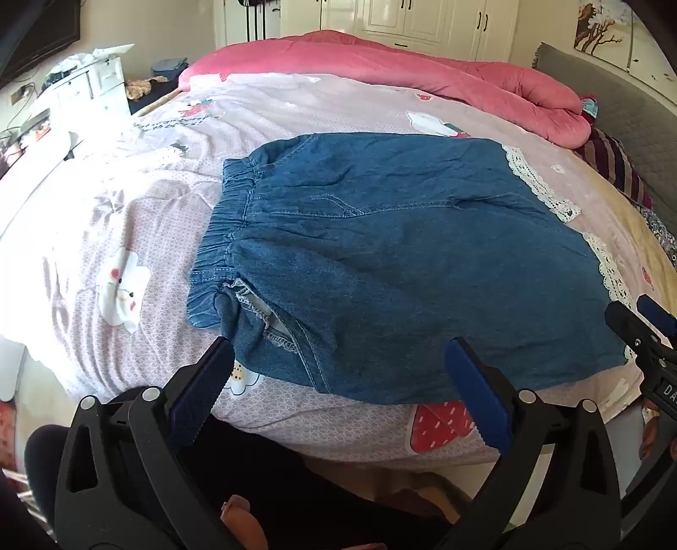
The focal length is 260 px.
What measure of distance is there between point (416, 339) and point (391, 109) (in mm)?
480

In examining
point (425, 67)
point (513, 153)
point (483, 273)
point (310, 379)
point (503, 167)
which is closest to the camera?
point (310, 379)

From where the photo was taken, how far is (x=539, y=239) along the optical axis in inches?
8.96

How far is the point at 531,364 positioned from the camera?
5.86 inches

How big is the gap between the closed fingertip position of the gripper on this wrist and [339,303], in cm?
3.1

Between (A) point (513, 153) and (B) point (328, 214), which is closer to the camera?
(B) point (328, 214)

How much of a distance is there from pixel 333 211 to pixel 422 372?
6.30 inches

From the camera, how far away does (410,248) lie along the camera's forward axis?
21.3cm

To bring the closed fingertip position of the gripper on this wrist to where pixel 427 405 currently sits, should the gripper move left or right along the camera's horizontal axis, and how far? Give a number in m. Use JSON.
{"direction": "right", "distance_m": 0.062}

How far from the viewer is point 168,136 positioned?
369 millimetres

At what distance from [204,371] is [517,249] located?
10.84 inches

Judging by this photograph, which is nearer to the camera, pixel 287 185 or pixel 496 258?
pixel 496 258

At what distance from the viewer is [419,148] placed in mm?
338

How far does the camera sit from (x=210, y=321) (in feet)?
0.54

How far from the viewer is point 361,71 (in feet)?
1.90

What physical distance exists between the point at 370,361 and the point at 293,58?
33.03 inches

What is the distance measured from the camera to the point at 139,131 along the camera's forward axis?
40.1 centimetres

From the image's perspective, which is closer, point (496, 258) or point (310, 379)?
point (310, 379)

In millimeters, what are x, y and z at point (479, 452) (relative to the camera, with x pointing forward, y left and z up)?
(144, -110, -142)

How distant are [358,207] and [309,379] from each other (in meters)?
0.17

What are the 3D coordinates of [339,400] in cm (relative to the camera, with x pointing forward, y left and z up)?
(15.5, -0.1, -8.5)

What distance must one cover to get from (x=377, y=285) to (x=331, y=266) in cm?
3.3

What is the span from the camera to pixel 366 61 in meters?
0.57

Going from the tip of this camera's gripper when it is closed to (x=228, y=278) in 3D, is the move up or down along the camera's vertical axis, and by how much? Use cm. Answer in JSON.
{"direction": "up", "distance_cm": 2.9}

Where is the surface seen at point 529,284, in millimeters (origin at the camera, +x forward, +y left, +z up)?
(193, -176, -13)

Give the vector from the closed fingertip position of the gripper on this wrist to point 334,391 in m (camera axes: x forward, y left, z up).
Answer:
(0.009, 0.002, -0.036)

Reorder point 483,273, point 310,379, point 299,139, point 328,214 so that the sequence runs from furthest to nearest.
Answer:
point 299,139 → point 328,214 → point 483,273 → point 310,379
